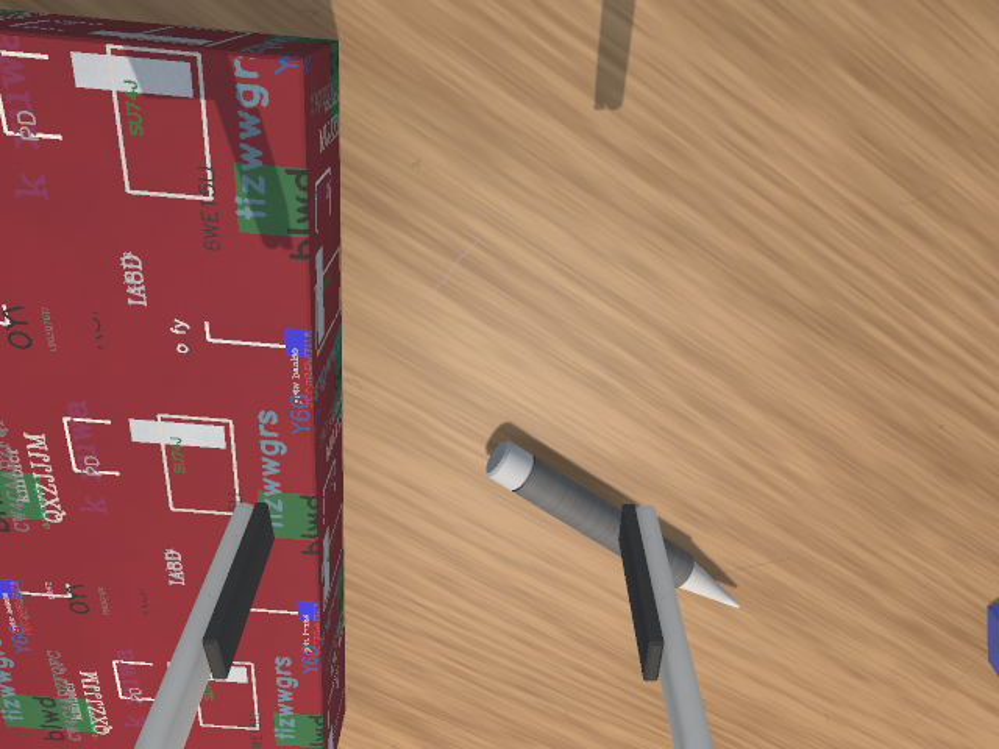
Measure the gap from the fingertips to the marker located at 587,514. In inches, please. Digits only.
=> 4.6
would 6 inches of forward travel leave the gripper short of the box located at 167,375
=> no
Left or right: where is the box located at 167,375 relative to the jaws?
=> left
How much left-right adjustment before the fingers are lined up with pixel 60,305? In inches, please. Digits only. Use signs: + is right.
=> -3.9
to reach pixel 230,465 do the jaws go right?
=> no
Determine whether the gripper is lined up with pixel 494,465 to a tolerance of 1 inch.
=> no
How far forward until the jaws are level with pixel 60,305? In inches, please. Digits only.
=> 2.5
